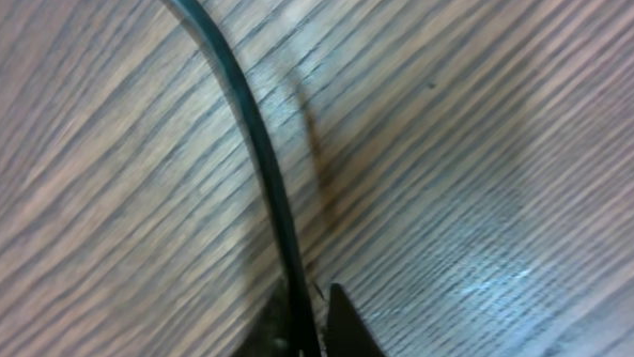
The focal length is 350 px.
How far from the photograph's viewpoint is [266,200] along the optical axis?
0.12m

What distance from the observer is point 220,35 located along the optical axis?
0.11 metres

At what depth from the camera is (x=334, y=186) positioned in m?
0.12

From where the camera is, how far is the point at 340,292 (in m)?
0.09

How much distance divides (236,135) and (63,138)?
0.208 feet

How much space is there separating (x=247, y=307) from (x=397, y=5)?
11.5 centimetres

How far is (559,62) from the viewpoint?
0.10m

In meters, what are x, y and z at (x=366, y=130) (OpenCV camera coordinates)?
(0.016, -0.016, 0.114)

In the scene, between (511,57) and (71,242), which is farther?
(71,242)

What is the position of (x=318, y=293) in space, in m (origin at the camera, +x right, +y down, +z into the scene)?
(0.000, 0.041, 0.125)

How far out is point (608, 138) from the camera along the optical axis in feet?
0.35

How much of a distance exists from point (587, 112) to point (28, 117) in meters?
0.19

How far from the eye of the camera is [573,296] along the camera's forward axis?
11.8 centimetres

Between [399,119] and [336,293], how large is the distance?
0.193 feet

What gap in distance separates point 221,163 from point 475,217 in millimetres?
88

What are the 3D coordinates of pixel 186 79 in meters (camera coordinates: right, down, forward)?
(-0.044, -0.033, 0.115)

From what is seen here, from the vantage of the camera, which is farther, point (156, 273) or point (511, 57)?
point (156, 273)

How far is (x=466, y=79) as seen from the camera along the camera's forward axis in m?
0.11

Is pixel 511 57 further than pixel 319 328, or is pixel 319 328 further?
pixel 319 328

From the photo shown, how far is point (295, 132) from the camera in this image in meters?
0.12

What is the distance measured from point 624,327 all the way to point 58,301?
206 millimetres
